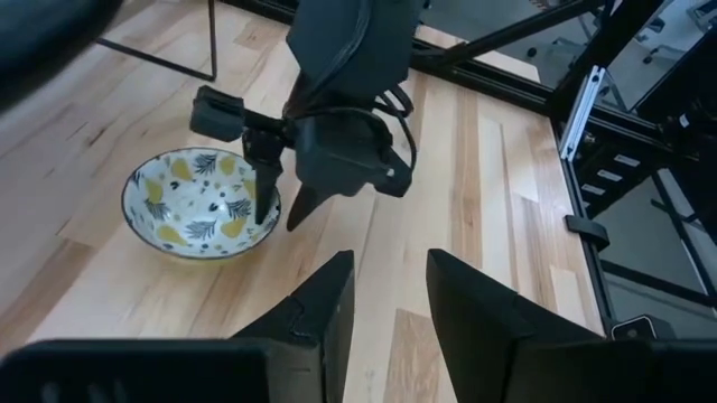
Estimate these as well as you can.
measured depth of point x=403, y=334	13 inches
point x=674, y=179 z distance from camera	94 inches
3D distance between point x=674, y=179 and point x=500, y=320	122 inches
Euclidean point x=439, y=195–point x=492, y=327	16 inches
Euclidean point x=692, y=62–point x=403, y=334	135 inches
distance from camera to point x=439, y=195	18 inches
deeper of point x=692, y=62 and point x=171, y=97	point x=692, y=62
